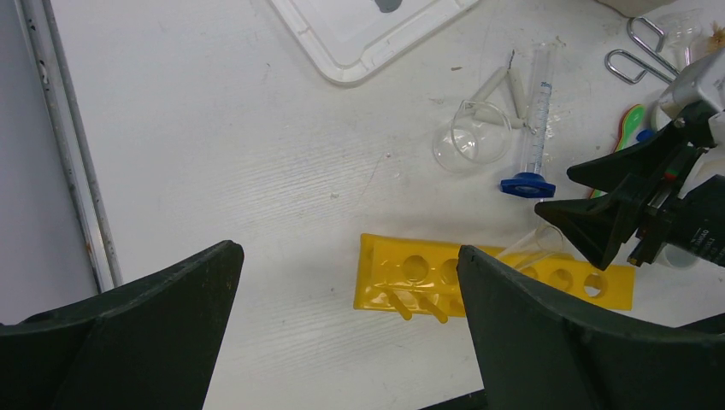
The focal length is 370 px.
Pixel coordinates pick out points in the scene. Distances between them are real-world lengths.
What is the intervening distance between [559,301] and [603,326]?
19 millimetres

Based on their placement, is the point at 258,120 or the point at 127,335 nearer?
the point at 127,335

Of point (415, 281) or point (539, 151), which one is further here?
point (539, 151)

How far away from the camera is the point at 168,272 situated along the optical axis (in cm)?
10.5

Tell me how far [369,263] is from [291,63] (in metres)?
0.230

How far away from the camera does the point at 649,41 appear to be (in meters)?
0.426

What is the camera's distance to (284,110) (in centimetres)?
38.8

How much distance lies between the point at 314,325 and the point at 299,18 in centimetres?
32.3

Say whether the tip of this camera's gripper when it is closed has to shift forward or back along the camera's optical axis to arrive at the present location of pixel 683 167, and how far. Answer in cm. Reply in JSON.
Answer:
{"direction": "forward", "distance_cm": 8.6}

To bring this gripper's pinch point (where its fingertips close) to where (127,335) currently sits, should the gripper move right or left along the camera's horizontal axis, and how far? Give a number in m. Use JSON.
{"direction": "left", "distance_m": 0.045}

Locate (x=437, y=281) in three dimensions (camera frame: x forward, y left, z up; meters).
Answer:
(0.306, -0.064, -0.059)

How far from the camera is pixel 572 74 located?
0.417 meters

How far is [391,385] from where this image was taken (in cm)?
39.0

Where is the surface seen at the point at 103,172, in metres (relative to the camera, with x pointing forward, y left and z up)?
(0.370, 0.259, 0.037)

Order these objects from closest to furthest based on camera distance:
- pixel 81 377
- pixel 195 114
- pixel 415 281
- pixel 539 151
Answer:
1. pixel 81 377
2. pixel 415 281
3. pixel 195 114
4. pixel 539 151

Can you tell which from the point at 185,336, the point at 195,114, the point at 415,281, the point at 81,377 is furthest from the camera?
the point at 195,114

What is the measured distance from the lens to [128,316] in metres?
0.079

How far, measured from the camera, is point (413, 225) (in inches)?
15.60

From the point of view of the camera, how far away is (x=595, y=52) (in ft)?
1.378

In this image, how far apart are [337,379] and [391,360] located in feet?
0.198

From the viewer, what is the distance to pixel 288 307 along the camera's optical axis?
0.382 metres

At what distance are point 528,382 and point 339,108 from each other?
1.138 ft

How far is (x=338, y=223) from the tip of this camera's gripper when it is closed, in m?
0.241

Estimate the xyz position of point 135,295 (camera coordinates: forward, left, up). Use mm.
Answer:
(89, 54, -21)

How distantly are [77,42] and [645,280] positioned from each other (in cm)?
66.3

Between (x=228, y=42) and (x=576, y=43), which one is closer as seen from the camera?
(x=228, y=42)

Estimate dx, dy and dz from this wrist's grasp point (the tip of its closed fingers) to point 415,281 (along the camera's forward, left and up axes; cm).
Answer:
(15.7, -5.1, -4.3)
